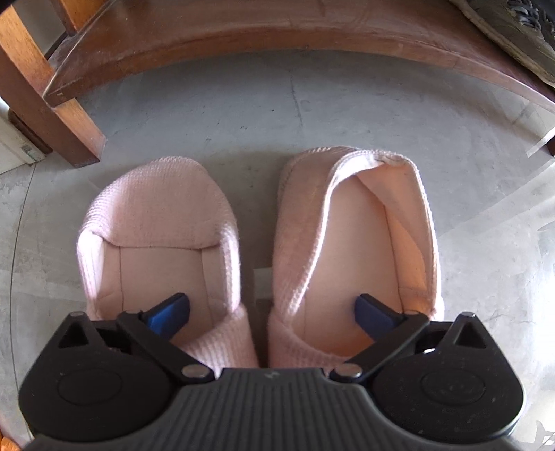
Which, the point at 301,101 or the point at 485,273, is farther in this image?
the point at 301,101

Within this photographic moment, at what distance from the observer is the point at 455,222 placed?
0.180 meters

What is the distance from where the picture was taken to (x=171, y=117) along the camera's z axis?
0.214 metres

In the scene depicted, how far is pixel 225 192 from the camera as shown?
18.9cm

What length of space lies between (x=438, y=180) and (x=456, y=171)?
0.099 ft

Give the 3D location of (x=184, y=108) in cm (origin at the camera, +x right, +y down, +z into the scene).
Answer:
(-8.4, -11.8, 21.7)

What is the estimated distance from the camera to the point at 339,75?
0.752ft

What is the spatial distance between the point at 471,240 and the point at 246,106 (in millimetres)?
232

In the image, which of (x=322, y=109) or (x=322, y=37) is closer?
(x=322, y=37)

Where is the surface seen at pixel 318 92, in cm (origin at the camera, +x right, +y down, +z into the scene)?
(4.4, -13.5, 22.0)

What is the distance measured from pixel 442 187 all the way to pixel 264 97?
0.593 feet

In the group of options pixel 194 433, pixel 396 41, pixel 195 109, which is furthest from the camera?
pixel 195 109

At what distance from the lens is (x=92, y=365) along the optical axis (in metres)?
0.048

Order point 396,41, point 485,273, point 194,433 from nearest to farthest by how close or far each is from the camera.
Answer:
point 194,433 < point 396,41 < point 485,273

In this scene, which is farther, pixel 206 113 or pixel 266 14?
pixel 206 113

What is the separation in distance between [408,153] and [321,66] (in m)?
0.132

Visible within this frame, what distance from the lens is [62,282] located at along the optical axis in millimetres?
168

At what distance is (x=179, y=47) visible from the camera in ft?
0.368

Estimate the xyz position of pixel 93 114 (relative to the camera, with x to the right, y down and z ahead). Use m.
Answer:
(-0.206, -0.137, 0.224)

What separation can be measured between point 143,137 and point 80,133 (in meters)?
0.062

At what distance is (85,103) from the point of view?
231mm

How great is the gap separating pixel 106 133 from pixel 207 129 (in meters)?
0.116

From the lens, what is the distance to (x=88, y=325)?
0.222ft
